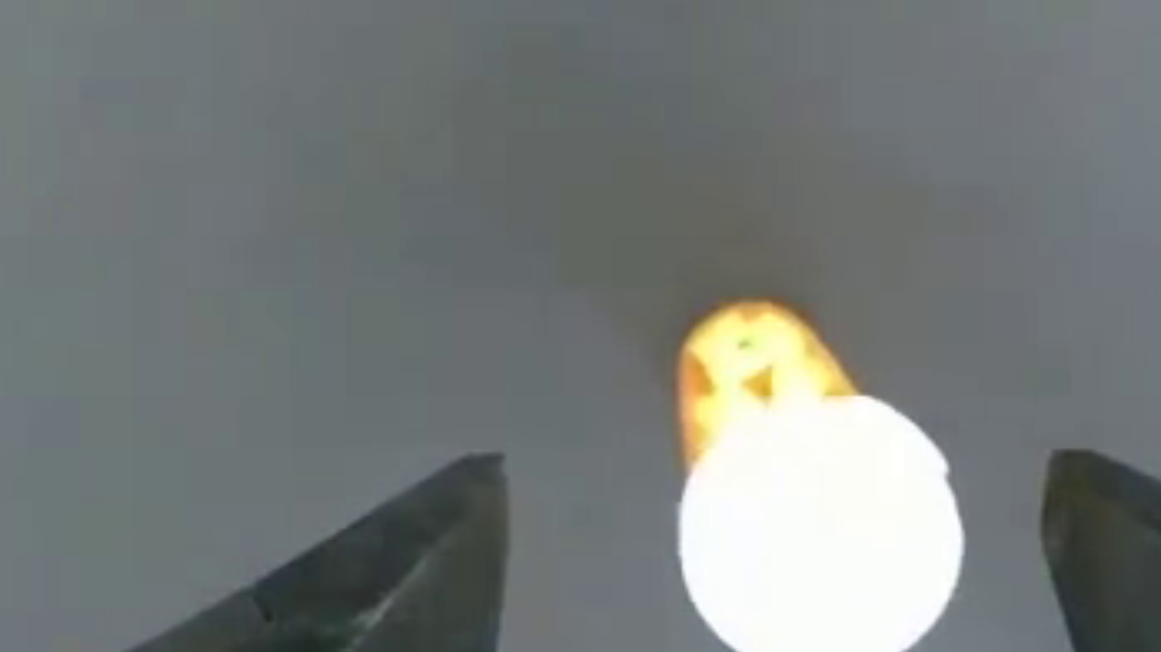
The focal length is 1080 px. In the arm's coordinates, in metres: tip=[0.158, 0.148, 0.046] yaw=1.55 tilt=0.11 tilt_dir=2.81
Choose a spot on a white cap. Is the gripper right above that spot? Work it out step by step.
White cap: pixel (816, 520)
Going straight down, the gripper lands at: (771, 493)
Error right in the picture ≈ 0.004 m
Error up in the picture ≈ -0.001 m
Picture right, in the arm's axes = (cos(yaw), sin(yaw)) = (cos(1.55), sin(1.55)) = (0.021, 1.000)
Picture up, in the arm's axes = (-sin(yaw), cos(yaw)) = (-1.000, 0.021)
Move = error right × picture right + error up × picture up = 0.004 × (0.021, 1.000) + (-0.001) × (-1.000, 0.021) = (0.001, 0.004) m
New position = tip + move = (0.158, 0.148) + (0.001, 0.004) = (0.159, 0.152) m
Distance to move = √(0.001² + 0.004²) = 0.004 m
Lined up (within 0.02 m)? 0.004 < 0.02, so yes
